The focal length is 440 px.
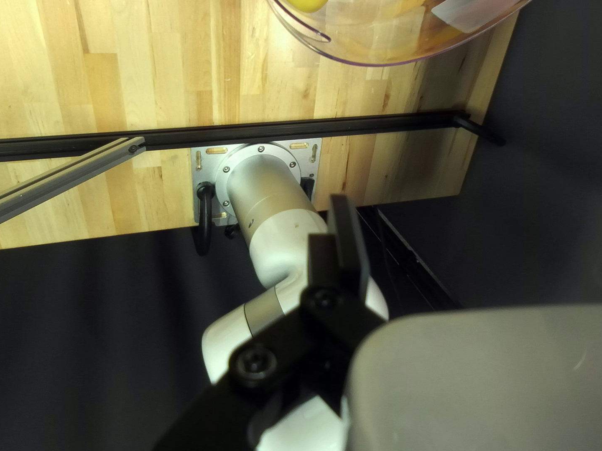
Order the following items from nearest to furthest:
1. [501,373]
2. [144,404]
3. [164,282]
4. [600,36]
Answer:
[501,373] → [600,36] → [144,404] → [164,282]

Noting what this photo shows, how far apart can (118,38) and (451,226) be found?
62.3 cm

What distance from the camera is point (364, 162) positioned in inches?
27.27

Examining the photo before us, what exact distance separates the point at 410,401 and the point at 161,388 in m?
0.674

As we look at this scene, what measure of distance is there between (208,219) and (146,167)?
0.112 meters

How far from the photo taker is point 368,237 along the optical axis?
1000mm

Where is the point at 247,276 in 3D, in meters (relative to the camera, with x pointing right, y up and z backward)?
(-0.104, -0.099, -0.857)

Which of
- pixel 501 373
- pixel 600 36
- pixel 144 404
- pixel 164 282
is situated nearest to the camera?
pixel 501 373

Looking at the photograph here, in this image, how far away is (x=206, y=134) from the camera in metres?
0.573

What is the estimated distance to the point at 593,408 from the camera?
6.3 cm

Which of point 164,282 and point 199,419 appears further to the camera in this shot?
point 164,282

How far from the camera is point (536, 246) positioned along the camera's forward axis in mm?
670

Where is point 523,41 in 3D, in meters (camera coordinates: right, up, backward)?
(0.322, 0.267, -0.650)

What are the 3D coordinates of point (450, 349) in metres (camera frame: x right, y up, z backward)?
(0.024, -0.020, -0.072)

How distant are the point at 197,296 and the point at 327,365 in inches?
28.99

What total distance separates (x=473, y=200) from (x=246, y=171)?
431mm

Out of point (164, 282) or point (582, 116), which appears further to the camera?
point (164, 282)

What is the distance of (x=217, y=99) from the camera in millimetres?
561

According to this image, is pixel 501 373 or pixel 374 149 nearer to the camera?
pixel 501 373

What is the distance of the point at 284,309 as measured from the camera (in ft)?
1.307

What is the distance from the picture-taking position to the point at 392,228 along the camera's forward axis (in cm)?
97.2

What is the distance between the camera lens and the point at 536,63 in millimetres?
637

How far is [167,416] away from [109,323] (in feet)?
0.687
